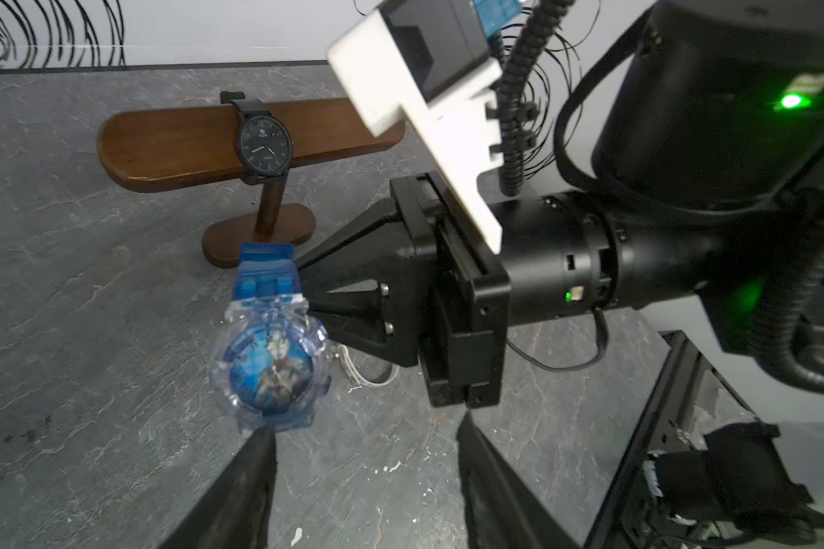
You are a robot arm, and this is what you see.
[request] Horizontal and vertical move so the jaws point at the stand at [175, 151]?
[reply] Left by 120 millimeters, up by 42 millimeters
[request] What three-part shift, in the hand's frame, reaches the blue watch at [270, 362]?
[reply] Left by 28 millimeters, up by 14 millimeters, forward by 14 millimeters
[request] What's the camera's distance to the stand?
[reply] 215 millimeters
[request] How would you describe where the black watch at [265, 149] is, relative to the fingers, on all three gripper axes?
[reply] Left by 71 millimeters, up by 37 millimeters, forward by 184 millimeters
